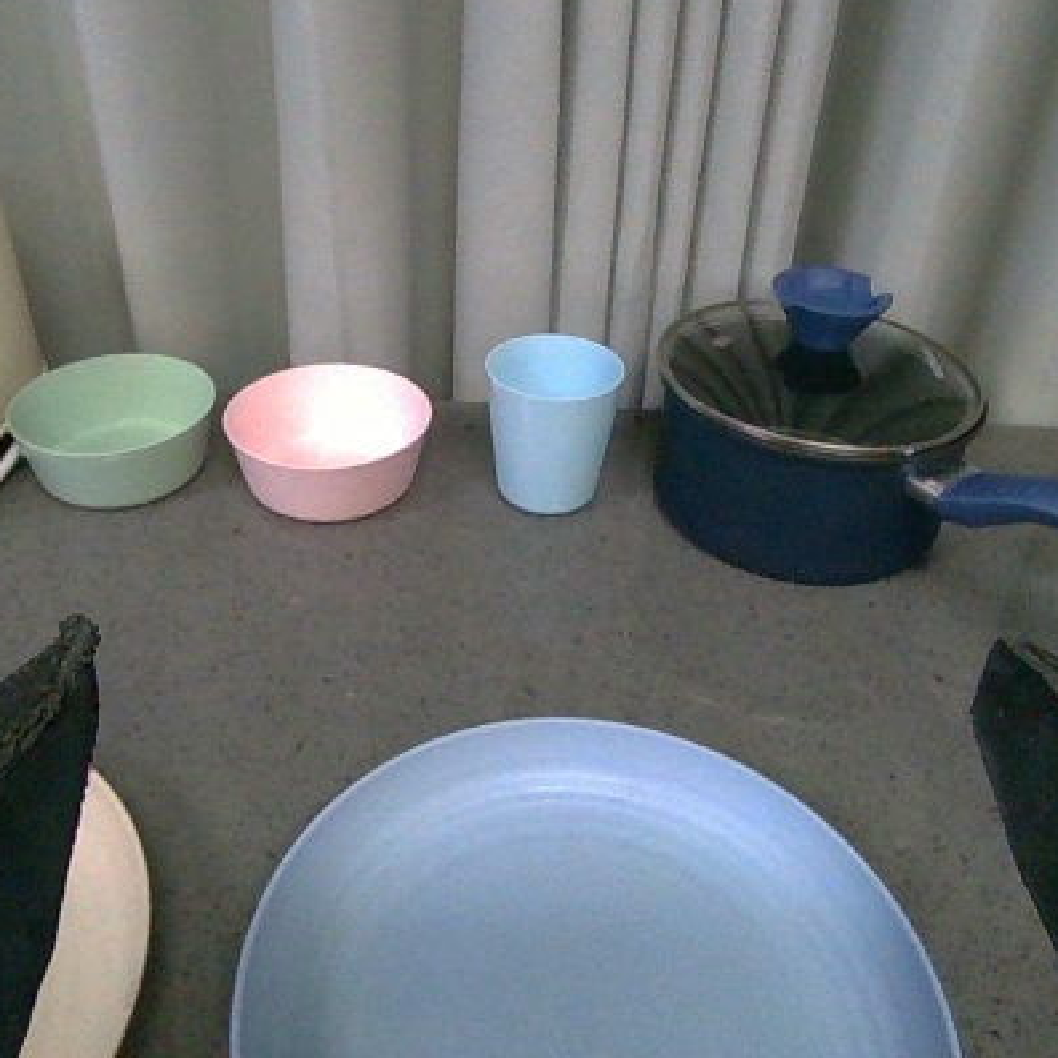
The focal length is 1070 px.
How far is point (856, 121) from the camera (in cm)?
61.5
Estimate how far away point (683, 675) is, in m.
0.484
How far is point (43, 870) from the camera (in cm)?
8.8
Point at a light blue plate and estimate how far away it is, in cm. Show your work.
Pixel: (590, 902)
Edges: (267, 887), (886, 887)
Span in the image = 886 - 267 = 619 px
Physical span ≈ 20.9 cm
Distance = focal length × physical span / span in the image = 1070 × 20.9 / 619 = 36.1 cm
